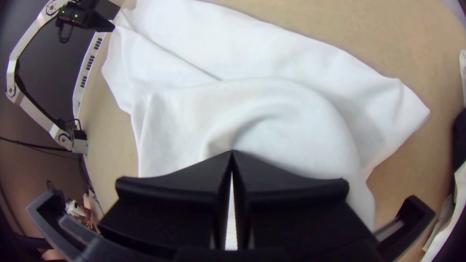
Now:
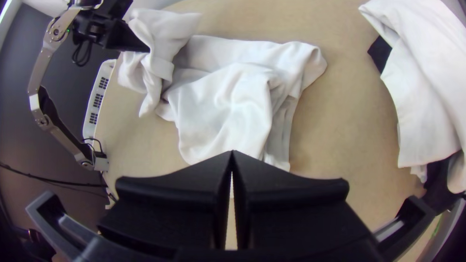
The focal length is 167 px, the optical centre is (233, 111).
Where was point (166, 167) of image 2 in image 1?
hidden
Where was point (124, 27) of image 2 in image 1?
moved
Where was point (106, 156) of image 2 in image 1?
[85, 137]
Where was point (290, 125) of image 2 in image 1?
hidden
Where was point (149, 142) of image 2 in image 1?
[123, 148]
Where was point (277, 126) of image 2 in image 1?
hidden
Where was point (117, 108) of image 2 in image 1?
[99, 84]
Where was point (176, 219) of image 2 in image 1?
on the gripper
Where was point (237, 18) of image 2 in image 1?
out of view
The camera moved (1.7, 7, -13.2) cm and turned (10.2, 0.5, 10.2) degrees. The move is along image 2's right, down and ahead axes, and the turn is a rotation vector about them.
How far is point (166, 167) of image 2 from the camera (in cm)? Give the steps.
Match in image 1: hidden, so can't triangulate
Depth ~ 31.9 cm
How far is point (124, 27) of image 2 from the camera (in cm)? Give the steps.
Match in image 1: it moved, so can't triangulate
Depth ~ 19.4 cm
